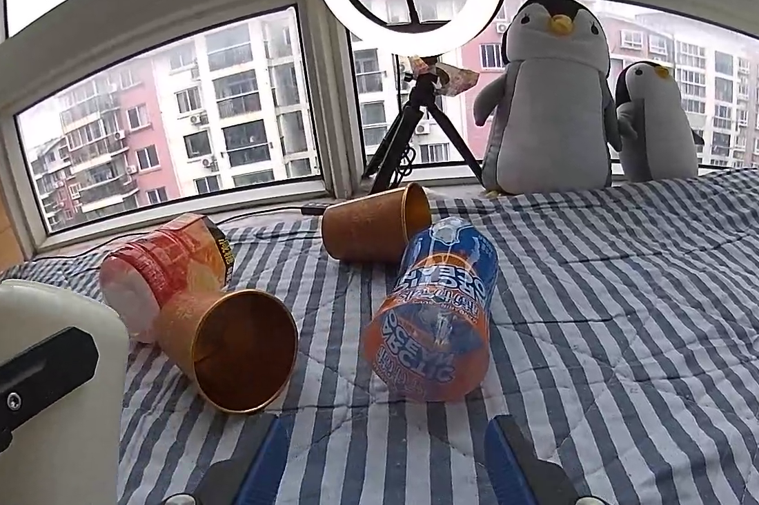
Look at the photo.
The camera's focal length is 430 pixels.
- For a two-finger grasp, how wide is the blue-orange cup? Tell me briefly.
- Around 56 millimetres, I'd say.
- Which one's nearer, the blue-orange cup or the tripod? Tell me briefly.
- It looks like the blue-orange cup is nearer.
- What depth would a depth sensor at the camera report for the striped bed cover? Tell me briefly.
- 209 millimetres.
